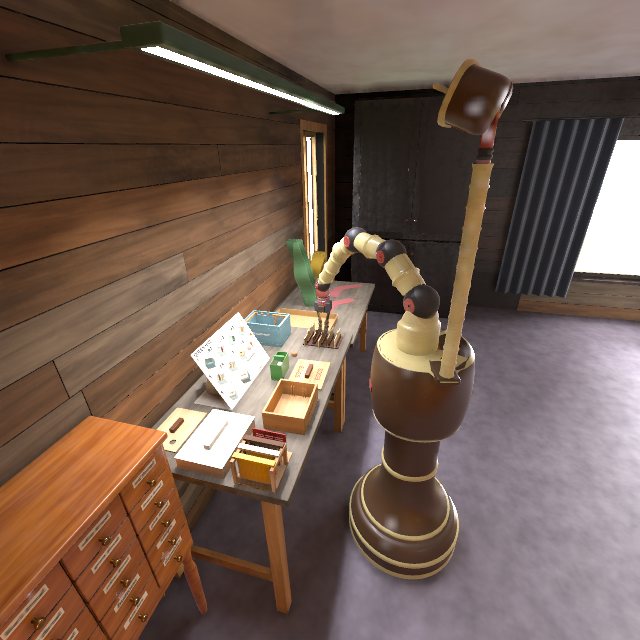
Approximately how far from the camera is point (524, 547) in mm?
1698

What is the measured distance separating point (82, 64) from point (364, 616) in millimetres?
2236

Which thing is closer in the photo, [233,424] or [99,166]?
[99,166]

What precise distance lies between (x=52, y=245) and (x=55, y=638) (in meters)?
0.952

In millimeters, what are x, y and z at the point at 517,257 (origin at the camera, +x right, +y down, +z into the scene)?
(2195, -695, 3803)

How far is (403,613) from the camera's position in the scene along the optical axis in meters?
1.468

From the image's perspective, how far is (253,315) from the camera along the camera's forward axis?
2.058 m

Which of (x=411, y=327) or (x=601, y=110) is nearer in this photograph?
(x=411, y=327)

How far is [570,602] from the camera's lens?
149.1 cm

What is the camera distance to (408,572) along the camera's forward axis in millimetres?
1551

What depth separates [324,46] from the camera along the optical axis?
1911 millimetres

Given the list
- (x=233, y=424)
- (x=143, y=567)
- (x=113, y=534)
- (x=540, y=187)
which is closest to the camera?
(x=113, y=534)

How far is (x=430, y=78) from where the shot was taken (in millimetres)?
2892

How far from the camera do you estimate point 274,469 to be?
1092mm

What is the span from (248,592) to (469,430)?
167.8 centimetres

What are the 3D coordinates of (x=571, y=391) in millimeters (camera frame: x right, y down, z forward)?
(2024, 575, 2754)

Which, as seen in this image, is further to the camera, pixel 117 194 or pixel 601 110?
pixel 601 110

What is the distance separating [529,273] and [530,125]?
1484 millimetres

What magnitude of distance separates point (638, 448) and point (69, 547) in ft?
9.952

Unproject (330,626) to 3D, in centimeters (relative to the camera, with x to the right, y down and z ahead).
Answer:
(4.4, 128.3, 143.3)

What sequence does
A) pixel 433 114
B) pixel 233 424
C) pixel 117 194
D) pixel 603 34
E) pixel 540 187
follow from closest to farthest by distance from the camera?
1. pixel 117 194
2. pixel 233 424
3. pixel 603 34
4. pixel 433 114
5. pixel 540 187

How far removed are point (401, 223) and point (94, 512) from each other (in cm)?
345.4

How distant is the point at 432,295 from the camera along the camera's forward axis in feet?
3.915
